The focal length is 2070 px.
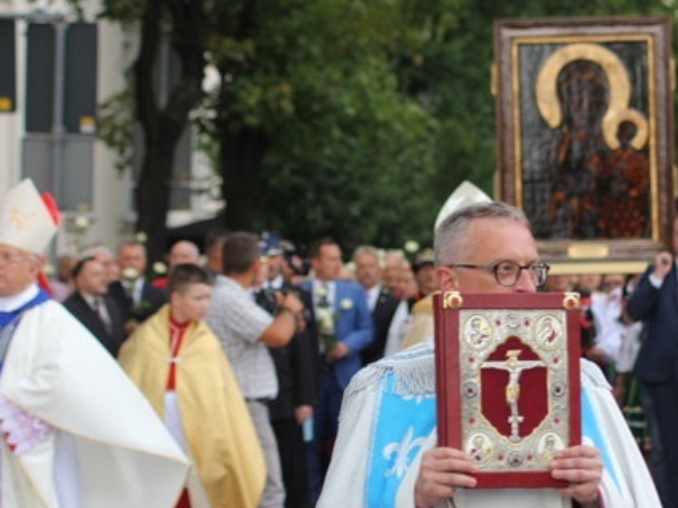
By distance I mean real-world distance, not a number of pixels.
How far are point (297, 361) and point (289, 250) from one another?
330cm

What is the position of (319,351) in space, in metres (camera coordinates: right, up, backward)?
(-0.14, -0.70, -14.77)

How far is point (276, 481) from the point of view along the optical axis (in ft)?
37.5

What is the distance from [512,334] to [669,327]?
8.90m

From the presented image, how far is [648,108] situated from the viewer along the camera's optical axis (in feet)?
63.0

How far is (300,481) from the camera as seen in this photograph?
44.6 feet

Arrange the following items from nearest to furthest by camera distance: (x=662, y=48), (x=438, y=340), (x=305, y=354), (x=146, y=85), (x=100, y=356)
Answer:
(x=438, y=340), (x=100, y=356), (x=305, y=354), (x=662, y=48), (x=146, y=85)

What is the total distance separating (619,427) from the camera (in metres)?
4.85

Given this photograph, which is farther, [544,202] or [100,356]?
[544,202]

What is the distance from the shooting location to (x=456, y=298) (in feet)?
15.0

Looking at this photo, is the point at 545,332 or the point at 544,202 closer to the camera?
the point at 545,332

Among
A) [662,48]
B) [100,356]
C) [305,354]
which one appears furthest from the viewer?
[662,48]

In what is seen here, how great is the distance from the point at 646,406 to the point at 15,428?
18.5ft

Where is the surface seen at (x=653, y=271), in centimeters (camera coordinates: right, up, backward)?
(206, -12, -1349)

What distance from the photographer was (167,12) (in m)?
28.0

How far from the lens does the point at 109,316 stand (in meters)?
13.8

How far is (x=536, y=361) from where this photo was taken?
4.64 meters

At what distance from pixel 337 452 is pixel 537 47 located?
14.8m

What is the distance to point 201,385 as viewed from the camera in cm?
1074

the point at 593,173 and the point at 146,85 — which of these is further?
the point at 146,85

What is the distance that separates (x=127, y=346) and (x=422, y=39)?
68.0 ft

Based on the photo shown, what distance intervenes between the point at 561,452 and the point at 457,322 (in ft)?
1.21

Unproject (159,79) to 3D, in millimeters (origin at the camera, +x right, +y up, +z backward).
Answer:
(-2348, 2288, -27211)
